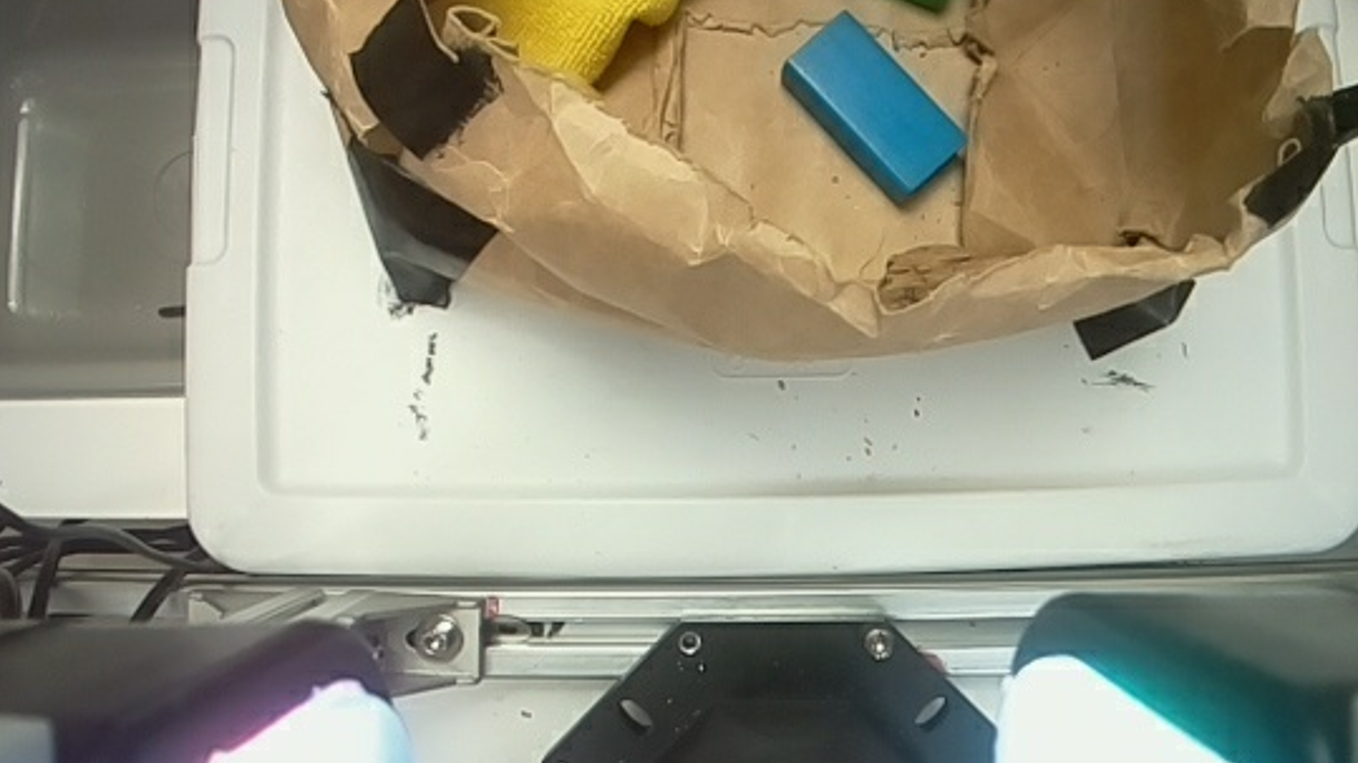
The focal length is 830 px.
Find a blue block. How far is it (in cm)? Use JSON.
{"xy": [878, 104], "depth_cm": 27.4}
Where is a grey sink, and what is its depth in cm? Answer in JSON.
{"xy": [34, 217], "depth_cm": 34.2}
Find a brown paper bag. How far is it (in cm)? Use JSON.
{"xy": [739, 245], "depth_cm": 15.4}
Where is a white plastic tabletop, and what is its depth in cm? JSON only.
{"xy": [789, 446], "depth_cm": 27.8}
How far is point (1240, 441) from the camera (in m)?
0.28
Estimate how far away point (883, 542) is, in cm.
27.4
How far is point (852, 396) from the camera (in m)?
0.28
